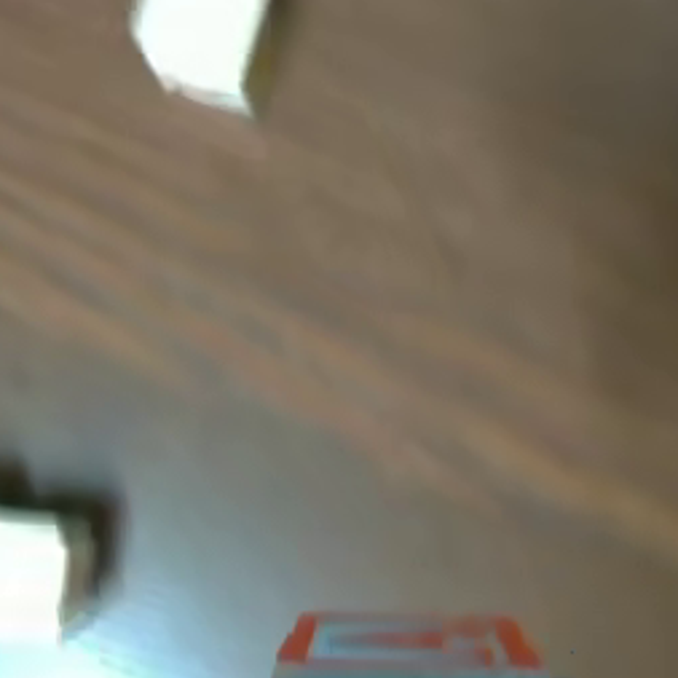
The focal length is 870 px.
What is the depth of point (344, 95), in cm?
29.4
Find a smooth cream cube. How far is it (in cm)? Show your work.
Location: (199, 12)
Edges: (133, 25), (258, 44)
Span in the image = sqrt((258 - 133)**2 + (44 - 25)**2) = 126 px
Real span ~ 3.8 cm
Depth = focal length * real span / span in the image = 870 * 3.8 / 126 = 26.2 cm
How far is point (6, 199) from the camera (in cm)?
29.0
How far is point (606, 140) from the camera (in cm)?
29.7
